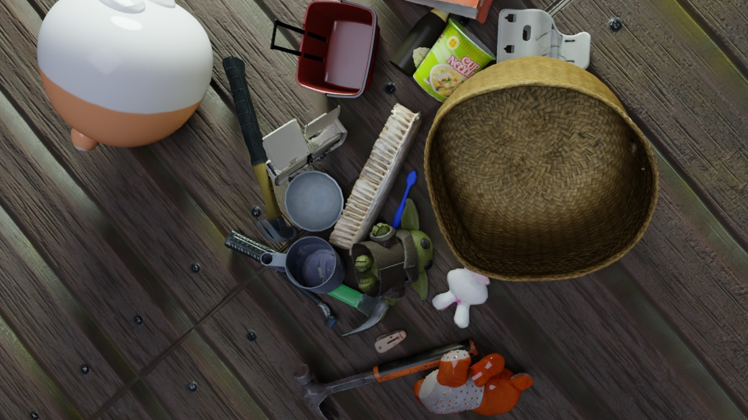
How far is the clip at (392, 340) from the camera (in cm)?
108.2
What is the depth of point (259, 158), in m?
1.06
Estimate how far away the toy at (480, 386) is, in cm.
102.0
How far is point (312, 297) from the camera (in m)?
1.11
